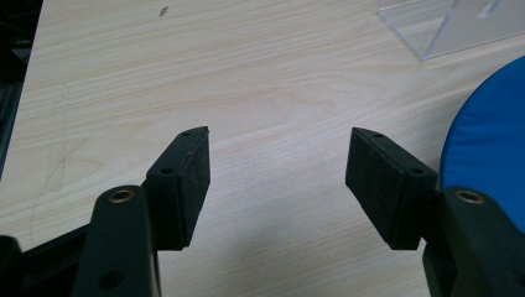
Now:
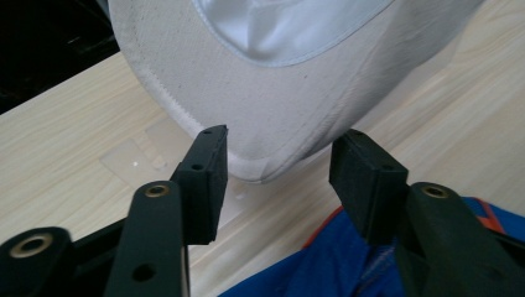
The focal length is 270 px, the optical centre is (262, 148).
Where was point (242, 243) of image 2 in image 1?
[489, 64]
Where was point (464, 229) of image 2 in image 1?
on the gripper
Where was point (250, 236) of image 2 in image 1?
[499, 61]
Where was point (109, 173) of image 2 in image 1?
out of view
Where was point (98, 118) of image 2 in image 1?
out of view
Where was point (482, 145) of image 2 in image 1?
out of view
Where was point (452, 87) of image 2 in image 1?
out of view
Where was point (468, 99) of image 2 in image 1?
out of view
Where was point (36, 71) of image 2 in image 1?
out of view
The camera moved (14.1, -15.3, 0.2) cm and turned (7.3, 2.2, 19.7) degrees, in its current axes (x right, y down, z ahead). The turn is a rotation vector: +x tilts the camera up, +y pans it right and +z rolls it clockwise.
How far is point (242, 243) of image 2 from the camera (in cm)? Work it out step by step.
In image 1: (489, 64)
Lens distortion: small
Corrected for the turn = (489, 64) rotated by (-7.3, -2.2, -19.7) degrees = (430, 38)
Parallax in y = 38 - 243 = -205 px
Pixels from centre = 38 - 148 = -110 px
Depth = (focal length * move down - pixels from centre * move ahead) / parallax = (270 * (-15.3) - (-110) * 0.2) / (-205) = (-4131 - (-22)) / (-205) = -4109 / (-205) = 20.0 cm
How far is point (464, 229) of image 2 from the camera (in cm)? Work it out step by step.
In image 1: it moves with the camera, so can't triangulate
Estimated depth: about 5.9 cm
